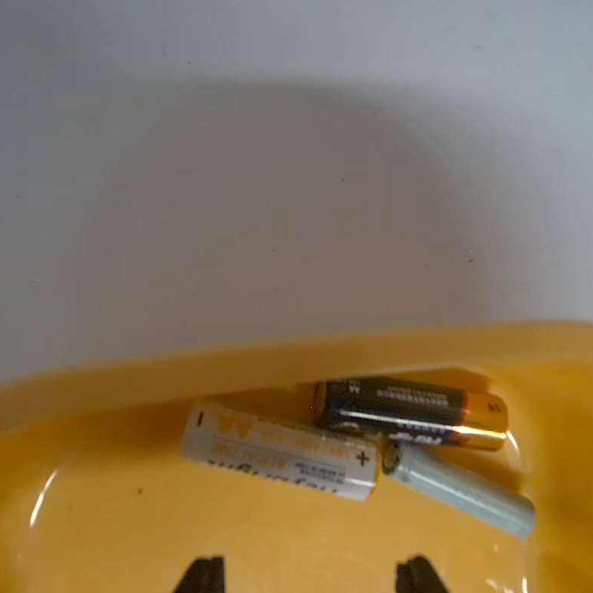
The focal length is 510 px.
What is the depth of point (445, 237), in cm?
14.4
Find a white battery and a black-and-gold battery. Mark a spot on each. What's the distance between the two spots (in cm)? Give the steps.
White battery: at (231, 439), depth: about 12.2 cm
Black-and-gold battery: at (419, 413), depth: about 13.0 cm
Gap across the image: about 4.6 cm
Depth gap = 13.0 - 12.2 = 0.8 cm
Straight-line distance = sqrt(gap across the image^2 + depth gap^2) = sqrt(4.6^2 + 0.8^2) = 4.7 cm
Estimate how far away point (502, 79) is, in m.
0.146
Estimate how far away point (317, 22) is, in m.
0.137
